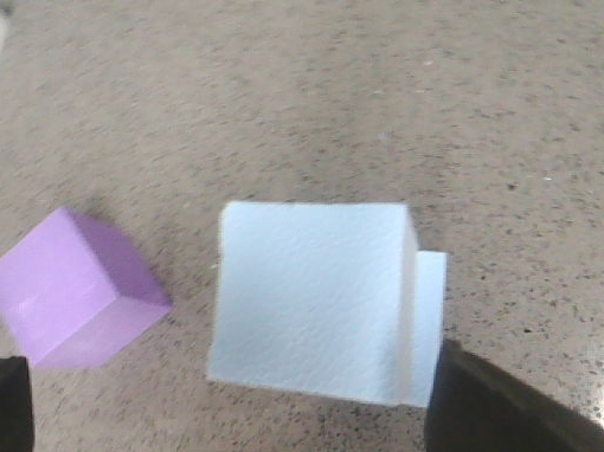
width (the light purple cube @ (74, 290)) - 8.1 cm
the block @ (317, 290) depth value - 17.6 cm
